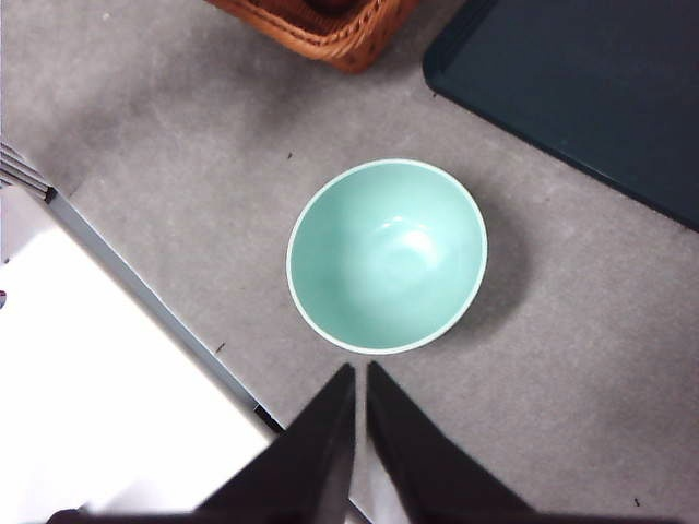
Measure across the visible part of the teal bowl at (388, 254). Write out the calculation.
Physical size ≈ 12.2 cm
Edges: (287, 256), (486, 256)
Apparent size = 486 - 287 = 199 px
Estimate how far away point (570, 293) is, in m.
0.304
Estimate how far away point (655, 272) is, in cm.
29.3
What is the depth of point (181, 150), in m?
0.434
